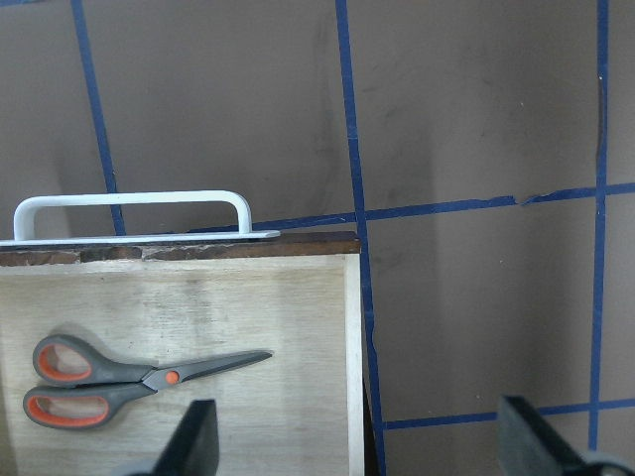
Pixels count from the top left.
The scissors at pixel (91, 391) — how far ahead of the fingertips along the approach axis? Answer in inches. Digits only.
7.4
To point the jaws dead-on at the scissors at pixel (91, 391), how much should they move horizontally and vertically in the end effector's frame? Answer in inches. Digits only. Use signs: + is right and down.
(-7.4, 3.0)
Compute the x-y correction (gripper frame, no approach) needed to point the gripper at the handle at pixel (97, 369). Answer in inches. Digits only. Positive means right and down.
(-7.2, 2.4)
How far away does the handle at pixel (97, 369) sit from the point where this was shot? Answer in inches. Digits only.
13.9
